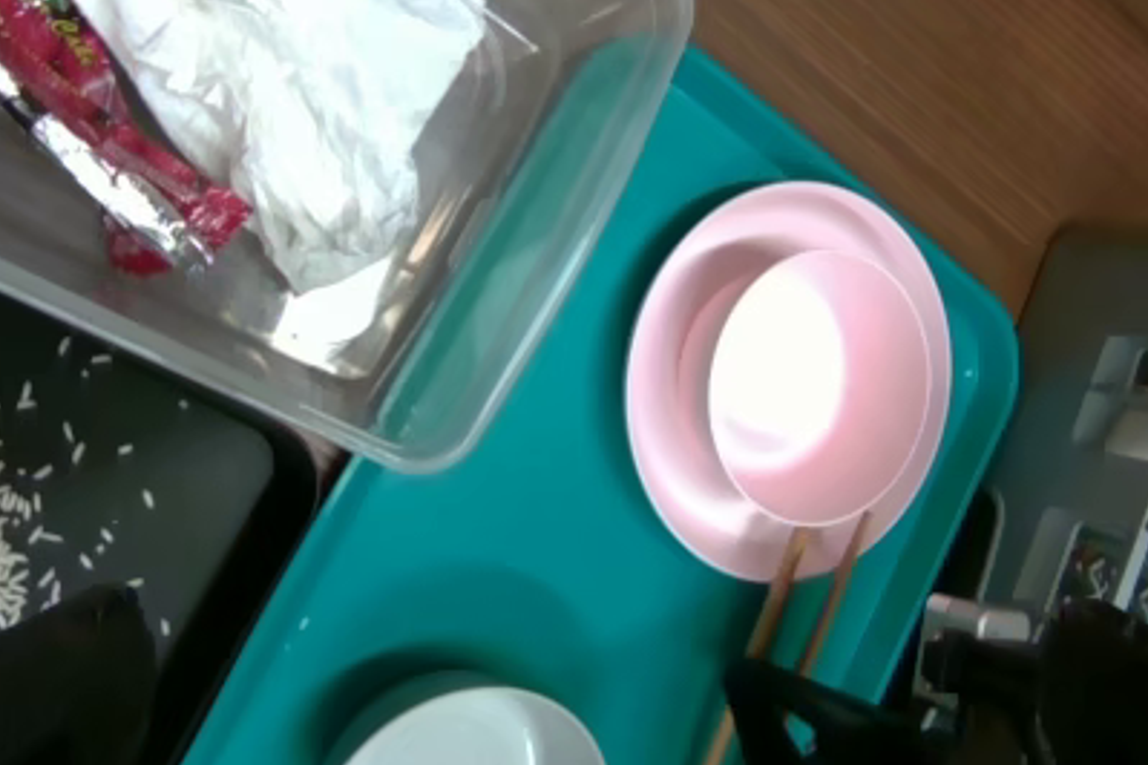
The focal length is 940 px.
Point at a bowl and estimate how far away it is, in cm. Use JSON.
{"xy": [818, 375], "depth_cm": 45.9}
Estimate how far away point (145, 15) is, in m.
0.292
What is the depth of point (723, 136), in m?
0.434
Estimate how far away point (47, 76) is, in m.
0.280
